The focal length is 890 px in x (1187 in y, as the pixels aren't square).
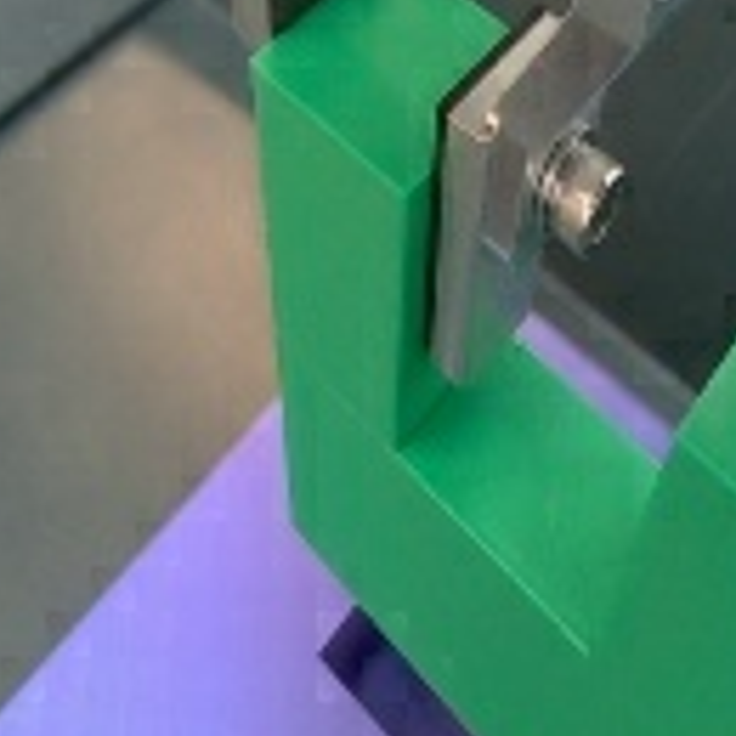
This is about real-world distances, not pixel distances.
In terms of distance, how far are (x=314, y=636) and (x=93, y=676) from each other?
6.9 cm

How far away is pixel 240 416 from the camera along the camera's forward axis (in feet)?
1.24

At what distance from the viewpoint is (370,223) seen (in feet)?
0.41

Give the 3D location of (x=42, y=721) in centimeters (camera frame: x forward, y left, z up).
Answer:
(26.2, 9.9, -8.1)

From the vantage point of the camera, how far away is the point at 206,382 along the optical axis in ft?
1.27

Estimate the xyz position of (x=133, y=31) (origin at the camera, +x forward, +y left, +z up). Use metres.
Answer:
(0.496, 0.131, 0.141)

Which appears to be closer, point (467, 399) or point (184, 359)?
point (467, 399)

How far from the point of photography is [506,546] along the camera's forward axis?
14.5cm

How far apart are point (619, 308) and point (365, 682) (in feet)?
0.61

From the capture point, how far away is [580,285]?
41.9 centimetres

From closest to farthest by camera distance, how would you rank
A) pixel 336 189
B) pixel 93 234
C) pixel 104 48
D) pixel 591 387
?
pixel 336 189
pixel 591 387
pixel 93 234
pixel 104 48

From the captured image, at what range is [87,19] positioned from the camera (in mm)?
486

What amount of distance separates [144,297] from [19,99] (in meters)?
0.13

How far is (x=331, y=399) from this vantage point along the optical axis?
15.9cm

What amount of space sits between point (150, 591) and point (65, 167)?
22.6 centimetres

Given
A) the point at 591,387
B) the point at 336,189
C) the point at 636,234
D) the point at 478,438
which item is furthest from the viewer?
the point at 636,234

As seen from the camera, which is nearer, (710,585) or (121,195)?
(710,585)

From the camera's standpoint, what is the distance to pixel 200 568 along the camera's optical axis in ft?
0.94

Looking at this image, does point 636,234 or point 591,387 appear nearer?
point 591,387

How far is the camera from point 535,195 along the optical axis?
0.372 ft

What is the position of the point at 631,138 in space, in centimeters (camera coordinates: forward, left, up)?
(37.1, -10.9, 7.1)

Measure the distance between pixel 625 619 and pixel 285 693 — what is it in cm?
16.4

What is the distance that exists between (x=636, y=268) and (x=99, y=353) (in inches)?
9.49
